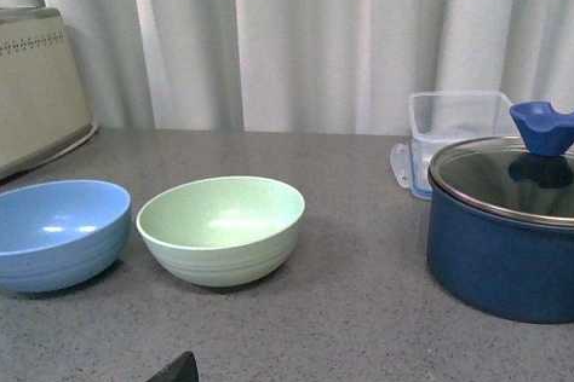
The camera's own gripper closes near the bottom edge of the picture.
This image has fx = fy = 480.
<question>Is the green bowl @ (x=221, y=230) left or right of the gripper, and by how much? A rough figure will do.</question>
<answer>left by 5 inches</answer>
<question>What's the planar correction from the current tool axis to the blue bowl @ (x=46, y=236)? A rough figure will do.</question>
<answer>left by 11 inches and down by 5 inches</answer>
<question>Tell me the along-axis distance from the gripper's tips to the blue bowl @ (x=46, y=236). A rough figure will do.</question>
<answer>12 inches</answer>
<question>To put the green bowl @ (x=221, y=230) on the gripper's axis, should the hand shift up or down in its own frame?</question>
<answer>down</answer>
